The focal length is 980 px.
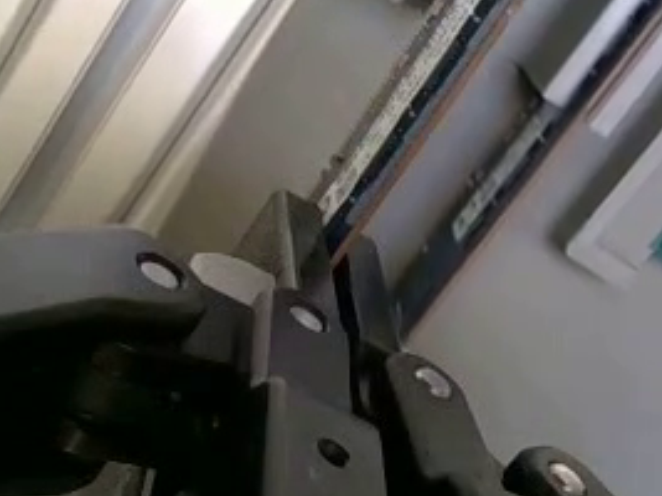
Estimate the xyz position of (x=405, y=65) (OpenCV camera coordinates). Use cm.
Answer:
(1.1, -2.7, 14.6)

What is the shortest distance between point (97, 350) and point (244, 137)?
0.371 ft

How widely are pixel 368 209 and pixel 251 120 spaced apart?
6.6cm

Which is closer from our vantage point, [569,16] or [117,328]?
[117,328]

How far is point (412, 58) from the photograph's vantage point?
0.145m

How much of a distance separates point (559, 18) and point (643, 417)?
0.320ft

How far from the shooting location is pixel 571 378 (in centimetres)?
23.0

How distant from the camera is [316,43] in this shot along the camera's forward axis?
0.656ft

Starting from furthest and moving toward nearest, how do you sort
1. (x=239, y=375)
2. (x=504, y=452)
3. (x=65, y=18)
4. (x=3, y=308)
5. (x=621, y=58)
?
(x=504, y=452) > (x=65, y=18) > (x=621, y=58) > (x=239, y=375) > (x=3, y=308)

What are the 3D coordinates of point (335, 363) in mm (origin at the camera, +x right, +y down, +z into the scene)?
(0, 13, 114)

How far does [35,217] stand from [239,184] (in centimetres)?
4.8

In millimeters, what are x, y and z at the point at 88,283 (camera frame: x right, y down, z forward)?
(-25, 4, 99)

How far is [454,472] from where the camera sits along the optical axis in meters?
0.103

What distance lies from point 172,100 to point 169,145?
0.39 inches

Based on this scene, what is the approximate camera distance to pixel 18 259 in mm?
97

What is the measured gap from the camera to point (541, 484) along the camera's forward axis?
4.51 inches

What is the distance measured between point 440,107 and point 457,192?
0.236 feet

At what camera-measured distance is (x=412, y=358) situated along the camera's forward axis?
5.29 inches

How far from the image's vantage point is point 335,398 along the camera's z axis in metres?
0.107

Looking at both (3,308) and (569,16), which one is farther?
(569,16)

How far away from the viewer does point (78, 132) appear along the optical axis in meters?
0.211

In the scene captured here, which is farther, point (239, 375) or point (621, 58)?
point (621, 58)

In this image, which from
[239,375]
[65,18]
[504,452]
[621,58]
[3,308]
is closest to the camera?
[3,308]
